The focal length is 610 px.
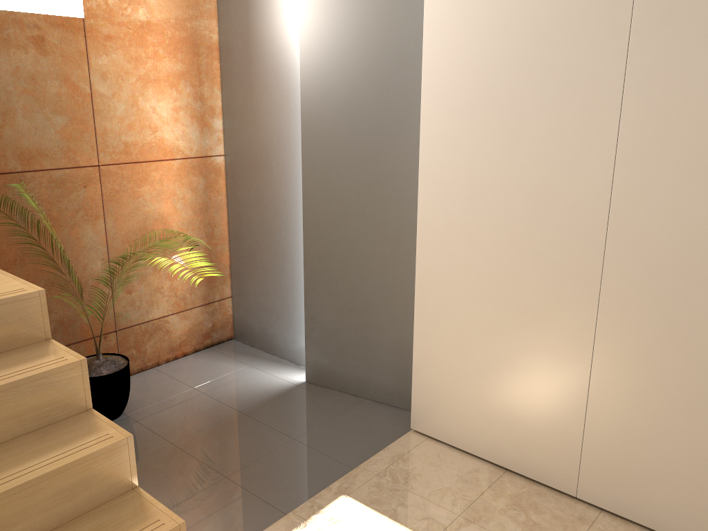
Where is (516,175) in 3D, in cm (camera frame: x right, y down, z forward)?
(61, -34, 231)

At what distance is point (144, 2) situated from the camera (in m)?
3.21

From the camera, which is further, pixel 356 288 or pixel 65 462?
pixel 356 288

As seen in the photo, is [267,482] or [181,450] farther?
[181,450]

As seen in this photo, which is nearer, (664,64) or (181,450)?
(664,64)

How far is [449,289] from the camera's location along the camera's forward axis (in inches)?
103

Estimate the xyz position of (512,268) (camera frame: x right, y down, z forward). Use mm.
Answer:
(621, 12, 2398)

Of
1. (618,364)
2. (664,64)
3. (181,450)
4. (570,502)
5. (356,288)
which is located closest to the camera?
(664,64)

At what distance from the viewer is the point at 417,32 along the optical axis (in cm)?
269

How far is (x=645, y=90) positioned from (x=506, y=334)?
103 cm

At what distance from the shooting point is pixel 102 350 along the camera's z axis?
3.38 metres

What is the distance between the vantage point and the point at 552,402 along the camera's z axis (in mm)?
2400

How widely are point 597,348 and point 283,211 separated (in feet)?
6.29

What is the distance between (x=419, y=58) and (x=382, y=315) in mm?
1248

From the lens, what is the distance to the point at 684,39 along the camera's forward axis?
6.12ft

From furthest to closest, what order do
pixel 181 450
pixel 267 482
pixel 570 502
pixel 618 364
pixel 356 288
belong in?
pixel 356 288, pixel 181 450, pixel 267 482, pixel 570 502, pixel 618 364

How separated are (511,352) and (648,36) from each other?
1239 millimetres

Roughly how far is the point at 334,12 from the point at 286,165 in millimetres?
888

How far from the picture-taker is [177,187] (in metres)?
3.56

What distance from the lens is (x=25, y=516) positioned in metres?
1.65

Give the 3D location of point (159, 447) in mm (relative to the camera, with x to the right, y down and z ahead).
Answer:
(-897, 839, 2825)

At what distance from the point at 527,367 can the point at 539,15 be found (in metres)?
1.31

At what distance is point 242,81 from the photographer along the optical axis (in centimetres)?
353
